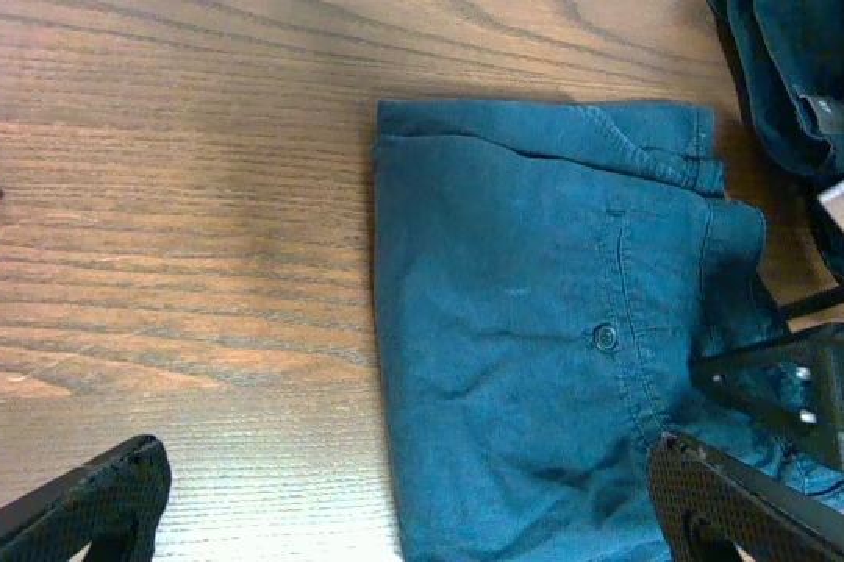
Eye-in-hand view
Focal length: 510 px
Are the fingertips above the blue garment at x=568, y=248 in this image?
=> no
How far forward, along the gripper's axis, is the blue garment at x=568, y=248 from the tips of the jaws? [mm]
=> 190 mm
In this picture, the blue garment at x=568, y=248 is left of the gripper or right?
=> right
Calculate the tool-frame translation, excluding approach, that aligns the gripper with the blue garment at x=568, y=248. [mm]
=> right by 87 mm and down by 35 mm
